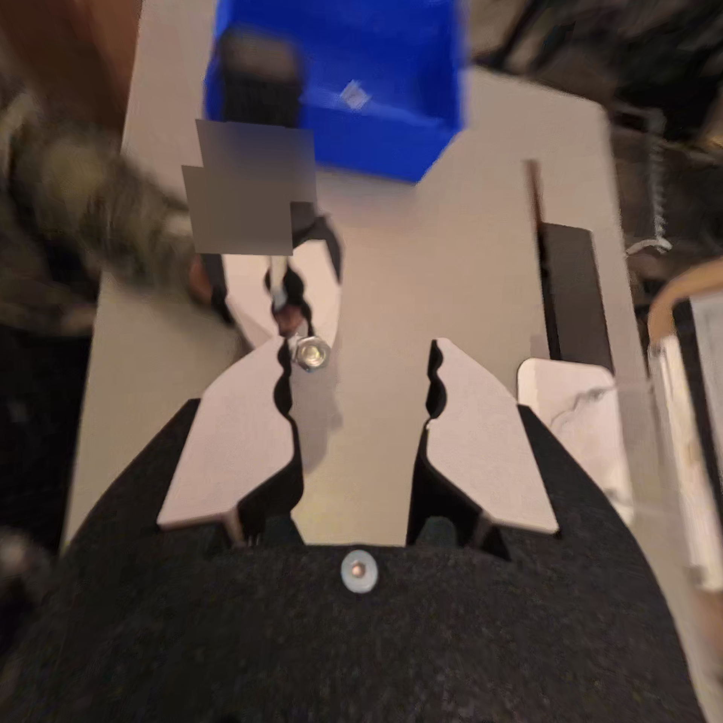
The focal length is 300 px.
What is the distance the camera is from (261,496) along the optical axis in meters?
0.07

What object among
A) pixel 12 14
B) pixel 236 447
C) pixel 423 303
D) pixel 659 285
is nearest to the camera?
pixel 236 447

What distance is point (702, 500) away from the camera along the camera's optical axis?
25.8 centimetres

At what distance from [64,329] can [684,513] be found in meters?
0.61

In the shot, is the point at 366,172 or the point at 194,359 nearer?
the point at 194,359

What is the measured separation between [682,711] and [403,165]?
0.48 meters

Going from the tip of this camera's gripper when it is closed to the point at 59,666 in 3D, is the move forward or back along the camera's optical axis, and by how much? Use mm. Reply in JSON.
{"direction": "back", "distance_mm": 102}

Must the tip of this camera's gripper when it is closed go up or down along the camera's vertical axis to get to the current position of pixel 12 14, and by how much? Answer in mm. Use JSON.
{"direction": "up", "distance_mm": 511}

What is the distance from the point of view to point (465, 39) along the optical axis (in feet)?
5.16

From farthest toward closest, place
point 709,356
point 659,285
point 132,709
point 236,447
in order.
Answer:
point 659,285
point 709,356
point 236,447
point 132,709

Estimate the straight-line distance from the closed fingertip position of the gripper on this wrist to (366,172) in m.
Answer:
0.38

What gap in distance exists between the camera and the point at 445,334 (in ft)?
1.37

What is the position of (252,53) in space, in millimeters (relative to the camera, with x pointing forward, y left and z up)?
(154, 55, 156)

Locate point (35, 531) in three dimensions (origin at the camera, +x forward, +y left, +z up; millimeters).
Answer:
(308, 331, -172)

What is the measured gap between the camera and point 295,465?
7.1 centimetres

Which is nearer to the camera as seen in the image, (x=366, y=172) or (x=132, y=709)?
(x=132, y=709)

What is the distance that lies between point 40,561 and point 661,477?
2.589 ft

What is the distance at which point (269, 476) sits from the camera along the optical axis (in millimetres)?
68

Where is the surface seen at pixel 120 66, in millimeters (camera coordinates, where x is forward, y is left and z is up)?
(541, 430, 526)

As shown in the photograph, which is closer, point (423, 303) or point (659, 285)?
point (423, 303)

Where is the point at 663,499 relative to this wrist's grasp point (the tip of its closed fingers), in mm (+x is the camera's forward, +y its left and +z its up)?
(300, -442, -210)

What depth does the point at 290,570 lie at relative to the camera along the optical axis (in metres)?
0.05

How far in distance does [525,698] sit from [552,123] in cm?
75.2

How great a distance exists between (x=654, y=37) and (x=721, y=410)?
103.92 inches

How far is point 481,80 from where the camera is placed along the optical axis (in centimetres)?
51.4

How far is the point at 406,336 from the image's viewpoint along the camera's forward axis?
1.328 feet

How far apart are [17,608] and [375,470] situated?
1.222ft
